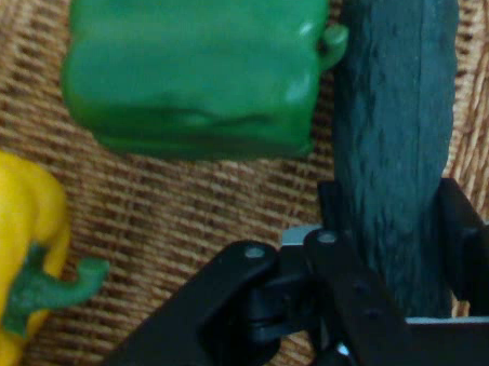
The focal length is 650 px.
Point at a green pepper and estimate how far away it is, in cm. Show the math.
Location: (203, 45)
Edge pixels: (71, 46), (345, 46)
Apparent span = 345 - 71 = 274 px
Actual span ≈ 7.9 cm
Depth = focal length × actual span / apparent span = 650 × 7.9 / 274 = 18.7 cm
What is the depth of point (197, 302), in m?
0.124
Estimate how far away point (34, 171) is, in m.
0.195
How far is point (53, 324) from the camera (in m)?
0.233
